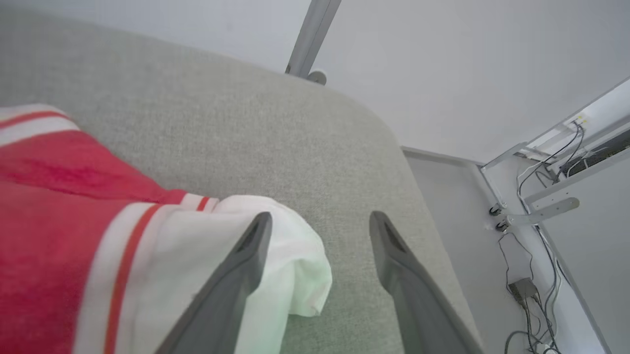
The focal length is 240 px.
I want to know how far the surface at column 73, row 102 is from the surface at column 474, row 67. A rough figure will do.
About 0.78m.
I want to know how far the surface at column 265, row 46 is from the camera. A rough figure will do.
Maybe 0.38m.
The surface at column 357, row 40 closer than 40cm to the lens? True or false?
false
